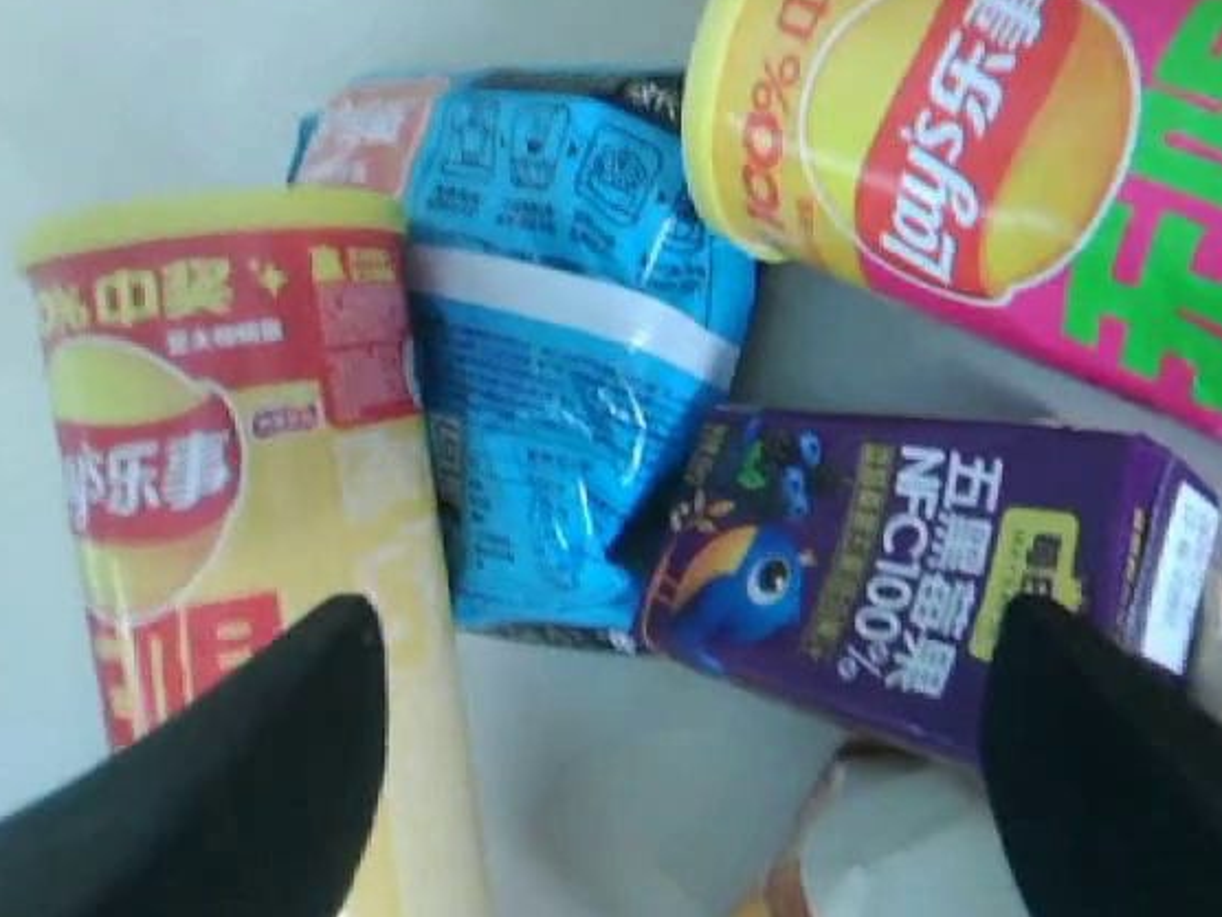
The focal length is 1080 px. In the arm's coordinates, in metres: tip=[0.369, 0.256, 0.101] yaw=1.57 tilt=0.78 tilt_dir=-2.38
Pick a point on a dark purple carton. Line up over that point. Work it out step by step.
Dark purple carton: at (937, 564)
Spot straight below the gripper: (866, 649)
Error right in the picture ~ 0.011 m
Error up in the picture ~ 0.013 m
Picture right, in the arm's axes = (cos(yaw), sin(yaw)) = (cos(1.57), sin(1.57)) = (0.001, 1.000)
Picture up, in the arm's axes = (-sin(yaw), cos(yaw)) = (-1.000, 0.001)
Move = error right * picture right + error up * picture up = 0.011 * (0.001, 1.000) + 0.013 * (-1.000, 0.001) = (-0.013, 0.011) m
Target = tip + move = (0.369, 0.256) + (-0.013, 0.011) = (0.356, 0.267) m
Distance to move = sqrt((-0.013)**2 + 0.011**2) = 0.017 m
Lined up to begin with (within 0.02 m)? 0.017 < 0.02, so yes
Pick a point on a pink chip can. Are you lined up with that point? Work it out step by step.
Pink chip can: at (1135, 190)
Spot straight below the gripper: (866, 649)
Error right in the picture ~ 0.043 m
Error up in the picture ~ 0.059 m
Picture right, in the arm's axes = (cos(yaw), sin(yaw)) = (cos(1.57), sin(1.57)) = (0.001, 1.000)
Picture up, in the arm's axes = (-sin(yaw), cos(yaw)) = (-1.000, 0.001)
Move = error right * picture right + error up * picture up = 0.043 * (0.001, 1.000) + 0.059 * (-1.000, 0.001) = (-0.059, 0.043) m
Target = tip + move = (0.369, 0.256) + (-0.059, 0.043) = (0.310, 0.299) m
Distance to move = sqrt((-0.059)**2 + 0.043**2) = 0.073 m
Lined up (within 0.02 m)? 0.073 >= 0.02, so no
